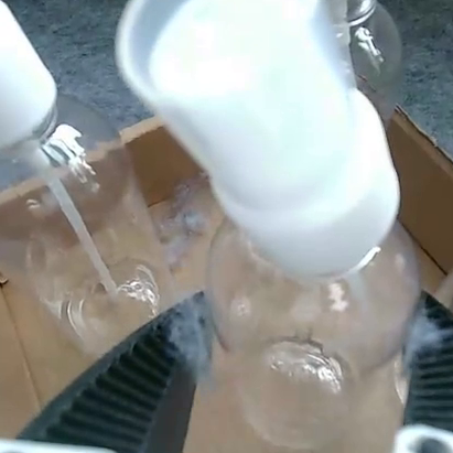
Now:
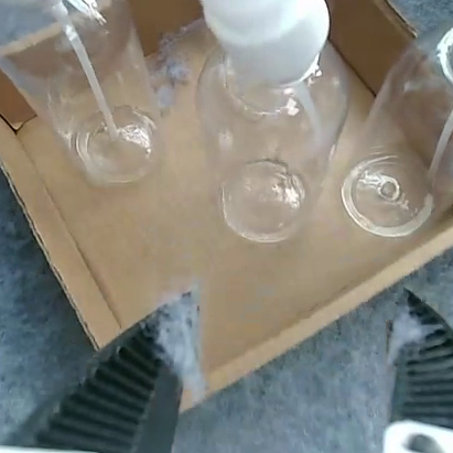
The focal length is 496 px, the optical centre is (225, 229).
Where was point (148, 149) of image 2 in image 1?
[154, 309]
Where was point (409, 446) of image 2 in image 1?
on the gripper
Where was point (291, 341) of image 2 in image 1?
out of view
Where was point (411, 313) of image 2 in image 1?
on the gripper
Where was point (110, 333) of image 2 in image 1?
out of view
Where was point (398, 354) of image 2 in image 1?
on the gripper
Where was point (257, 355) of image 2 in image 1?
out of view
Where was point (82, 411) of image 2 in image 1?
on the gripper
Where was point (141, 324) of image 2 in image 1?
on the gripper
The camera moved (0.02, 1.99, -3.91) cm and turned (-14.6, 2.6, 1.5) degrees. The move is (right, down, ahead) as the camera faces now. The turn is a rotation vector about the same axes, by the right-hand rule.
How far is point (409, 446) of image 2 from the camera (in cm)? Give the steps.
Match in image 1: it moves with the camera, so can't triangulate
Depth by eye: about 8.0 cm
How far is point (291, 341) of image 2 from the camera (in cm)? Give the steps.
Match in image 1: out of view, so can't triangulate
Depth by eye: about 15.9 cm
